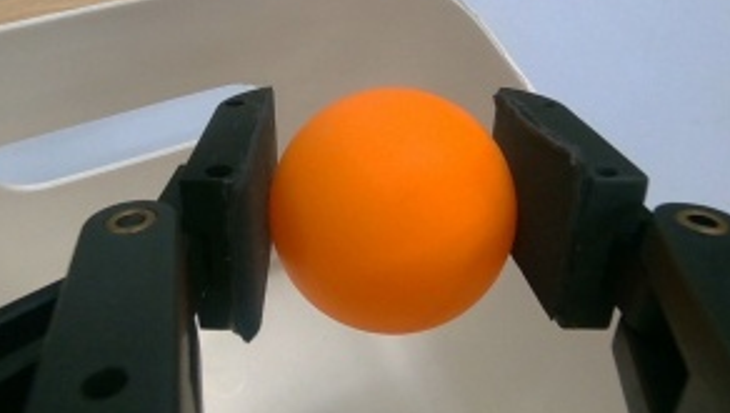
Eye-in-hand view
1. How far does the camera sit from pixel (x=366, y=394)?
about 0.230 m
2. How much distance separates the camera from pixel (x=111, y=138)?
about 0.275 m
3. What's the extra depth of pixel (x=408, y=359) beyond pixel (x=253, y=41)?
about 0.085 m
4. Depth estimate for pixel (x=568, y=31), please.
about 0.341 m
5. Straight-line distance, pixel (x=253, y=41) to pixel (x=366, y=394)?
about 0.152 m
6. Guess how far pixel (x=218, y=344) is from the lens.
about 0.233 m
